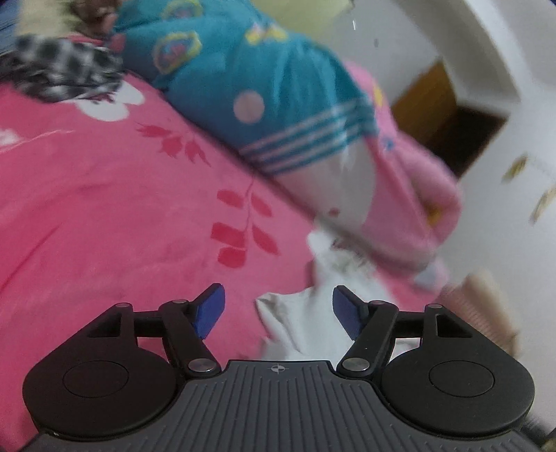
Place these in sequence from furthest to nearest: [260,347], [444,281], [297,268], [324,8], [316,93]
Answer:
[324,8] > [444,281] > [316,93] > [297,268] > [260,347]

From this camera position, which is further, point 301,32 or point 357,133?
point 301,32

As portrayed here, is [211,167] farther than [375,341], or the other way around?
[211,167]

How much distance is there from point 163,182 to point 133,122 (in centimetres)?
14.1

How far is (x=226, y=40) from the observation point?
16.77 inches

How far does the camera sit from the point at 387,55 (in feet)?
6.402

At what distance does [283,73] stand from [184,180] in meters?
0.262

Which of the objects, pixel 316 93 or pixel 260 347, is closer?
pixel 260 347

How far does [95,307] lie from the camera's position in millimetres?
125

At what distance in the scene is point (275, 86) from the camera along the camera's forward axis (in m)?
0.400

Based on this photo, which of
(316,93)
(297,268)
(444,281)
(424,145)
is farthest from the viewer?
(424,145)

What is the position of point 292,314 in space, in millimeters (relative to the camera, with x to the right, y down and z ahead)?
(12, 79, 236)

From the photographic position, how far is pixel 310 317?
0.252 meters

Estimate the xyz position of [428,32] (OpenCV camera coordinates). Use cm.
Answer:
(152.6, -201.3, 174.5)

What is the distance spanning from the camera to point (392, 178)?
1.490ft

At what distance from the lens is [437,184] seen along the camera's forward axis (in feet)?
1.926

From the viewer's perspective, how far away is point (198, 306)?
0.337 ft

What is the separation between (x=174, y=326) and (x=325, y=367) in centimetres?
5.1

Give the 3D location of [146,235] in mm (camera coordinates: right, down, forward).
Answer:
(-112, 5, 201)

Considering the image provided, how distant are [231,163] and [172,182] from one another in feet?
0.566

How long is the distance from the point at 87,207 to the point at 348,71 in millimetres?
454

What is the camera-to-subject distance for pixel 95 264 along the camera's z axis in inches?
5.62

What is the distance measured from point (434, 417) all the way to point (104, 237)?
0.694 ft
